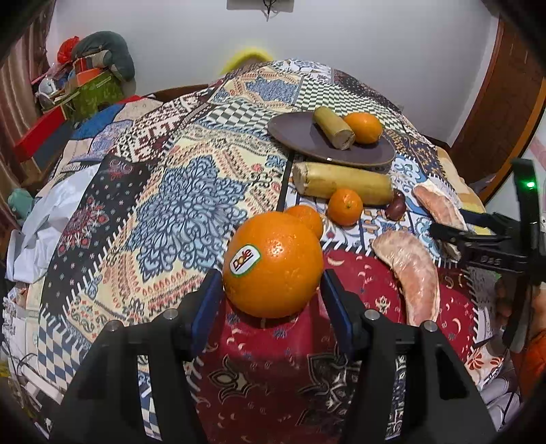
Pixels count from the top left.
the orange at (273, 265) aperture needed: 5.5 centimetres
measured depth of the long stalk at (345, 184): 19.7 centimetres
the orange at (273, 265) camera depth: 10.2 centimetres
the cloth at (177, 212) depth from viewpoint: 16.4 centimetres
